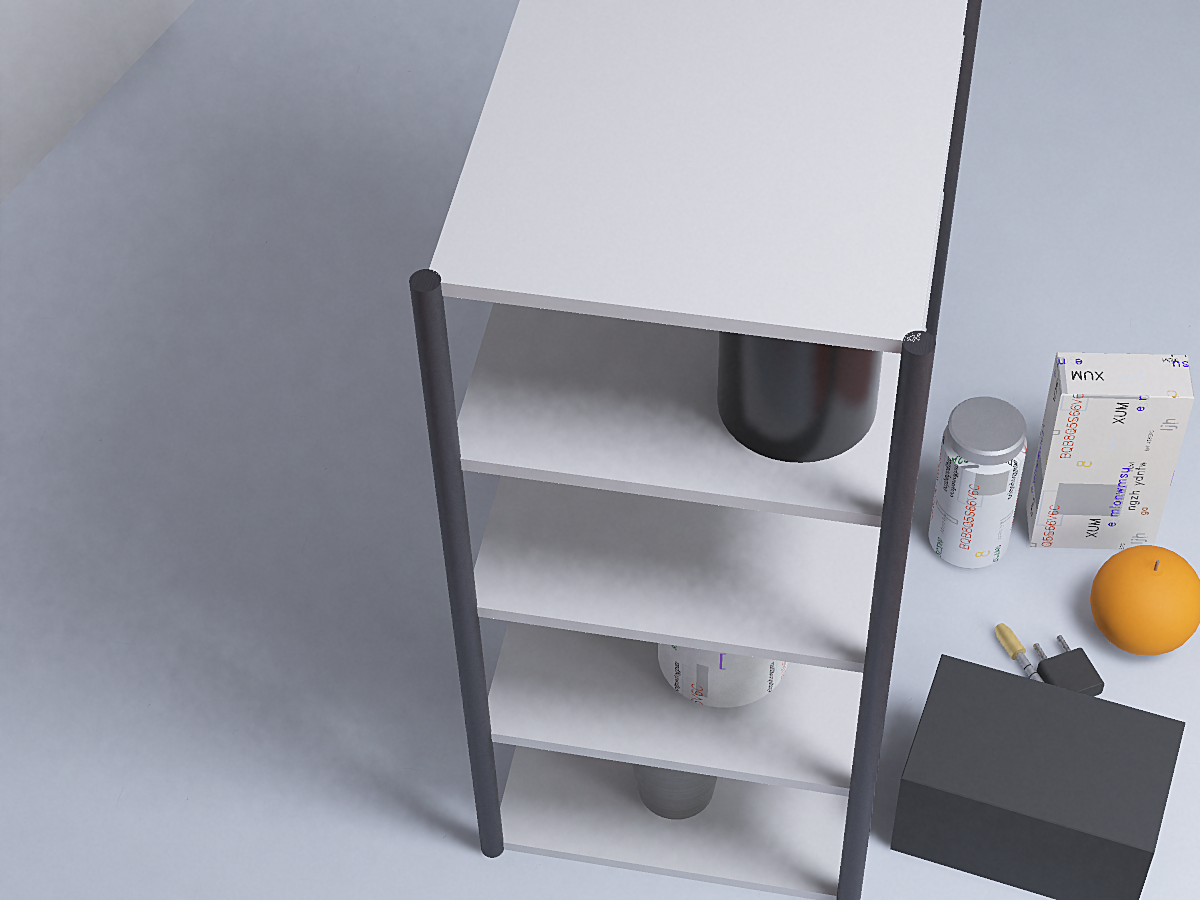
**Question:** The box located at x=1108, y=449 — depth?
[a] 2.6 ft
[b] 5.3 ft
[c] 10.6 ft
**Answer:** b

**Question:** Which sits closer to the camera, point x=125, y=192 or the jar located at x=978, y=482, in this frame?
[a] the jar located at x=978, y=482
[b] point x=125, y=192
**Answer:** a

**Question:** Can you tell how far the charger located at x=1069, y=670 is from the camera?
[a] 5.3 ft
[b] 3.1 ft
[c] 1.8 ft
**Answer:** a

